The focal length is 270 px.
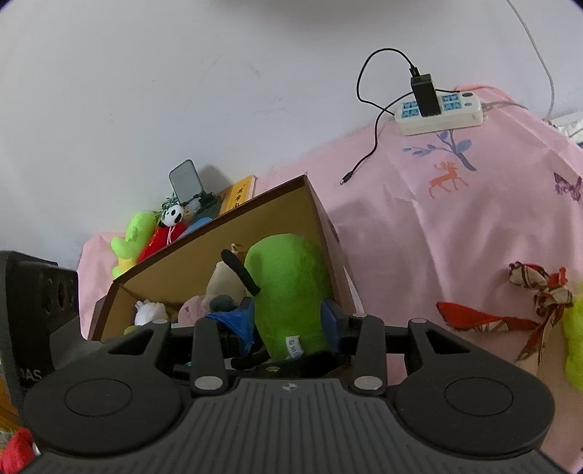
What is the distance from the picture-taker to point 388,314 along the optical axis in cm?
23.6

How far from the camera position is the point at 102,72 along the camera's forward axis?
1.300 feet

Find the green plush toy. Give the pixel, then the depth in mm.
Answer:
[291,287], 176 mm

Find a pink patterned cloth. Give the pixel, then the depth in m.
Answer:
(455, 226), 0.259 m

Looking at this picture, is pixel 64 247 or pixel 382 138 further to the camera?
pixel 64 247

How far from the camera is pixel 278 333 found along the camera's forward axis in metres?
0.164

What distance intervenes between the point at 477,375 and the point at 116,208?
80.7 cm

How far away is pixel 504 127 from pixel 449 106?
0.106 meters

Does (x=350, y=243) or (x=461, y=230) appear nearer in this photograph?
(x=461, y=230)

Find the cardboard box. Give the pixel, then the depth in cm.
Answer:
(218, 240), 30.1 cm

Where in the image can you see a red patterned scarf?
(552, 297)

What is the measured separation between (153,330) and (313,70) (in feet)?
1.664

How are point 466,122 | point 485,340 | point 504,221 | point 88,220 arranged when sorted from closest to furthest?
point 485,340 < point 504,221 < point 466,122 < point 88,220

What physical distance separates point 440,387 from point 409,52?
0.559 m

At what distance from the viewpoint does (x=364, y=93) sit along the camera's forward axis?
46.8cm

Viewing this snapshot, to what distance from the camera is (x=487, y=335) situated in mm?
168

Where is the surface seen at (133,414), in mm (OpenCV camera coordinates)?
(-33, 37, 40)

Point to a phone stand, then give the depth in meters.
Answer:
(186, 182), 0.527 meters

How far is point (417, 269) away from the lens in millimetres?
251

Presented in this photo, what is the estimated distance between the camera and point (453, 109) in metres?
0.358

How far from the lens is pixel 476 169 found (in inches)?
11.60

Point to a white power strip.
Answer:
(441, 113)

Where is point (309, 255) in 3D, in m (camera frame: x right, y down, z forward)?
(0.012, 0.012, 0.183)
